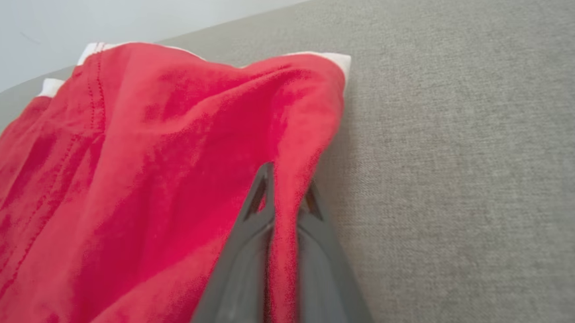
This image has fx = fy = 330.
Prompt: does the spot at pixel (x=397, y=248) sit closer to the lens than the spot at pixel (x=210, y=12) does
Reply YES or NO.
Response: YES

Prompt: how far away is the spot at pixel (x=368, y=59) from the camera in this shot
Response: 202 mm from the camera.

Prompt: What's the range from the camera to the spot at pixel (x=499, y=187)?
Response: Around 118 mm.

